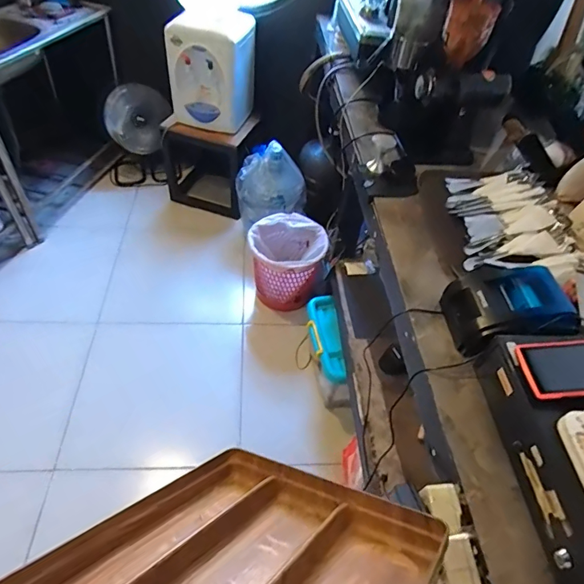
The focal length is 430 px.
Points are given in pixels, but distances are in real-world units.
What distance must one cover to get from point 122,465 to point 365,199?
1.33 metres

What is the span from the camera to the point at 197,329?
1963 mm

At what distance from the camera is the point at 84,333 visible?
188.6 centimetres

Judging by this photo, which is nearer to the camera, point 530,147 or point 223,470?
point 223,470

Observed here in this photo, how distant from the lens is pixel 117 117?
2379 mm

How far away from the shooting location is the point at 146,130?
7.734 feet

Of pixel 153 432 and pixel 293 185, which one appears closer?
pixel 153 432

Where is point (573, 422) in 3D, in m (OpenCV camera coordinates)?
(0.351, 0.162, 0.537)

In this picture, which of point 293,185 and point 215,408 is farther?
point 293,185

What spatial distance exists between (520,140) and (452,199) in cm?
22.3

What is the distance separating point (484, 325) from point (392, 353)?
0.57 meters

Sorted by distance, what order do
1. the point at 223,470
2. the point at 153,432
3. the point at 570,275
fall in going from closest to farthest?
the point at 223,470 < the point at 570,275 < the point at 153,432

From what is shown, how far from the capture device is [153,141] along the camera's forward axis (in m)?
2.40

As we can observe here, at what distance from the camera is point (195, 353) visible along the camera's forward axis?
1.92 metres

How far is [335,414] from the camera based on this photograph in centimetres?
166.7

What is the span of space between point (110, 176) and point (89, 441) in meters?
1.57

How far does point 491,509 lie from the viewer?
1.913 feet

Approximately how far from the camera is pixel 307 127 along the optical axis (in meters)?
2.07

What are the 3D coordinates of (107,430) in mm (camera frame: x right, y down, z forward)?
(-725, 544, 1694)

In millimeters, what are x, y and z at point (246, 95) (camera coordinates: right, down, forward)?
(-212, -918, 2013)

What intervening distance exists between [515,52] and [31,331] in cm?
209.2

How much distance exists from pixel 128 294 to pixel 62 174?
0.73m

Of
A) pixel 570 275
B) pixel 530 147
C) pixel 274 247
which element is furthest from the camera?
pixel 274 247
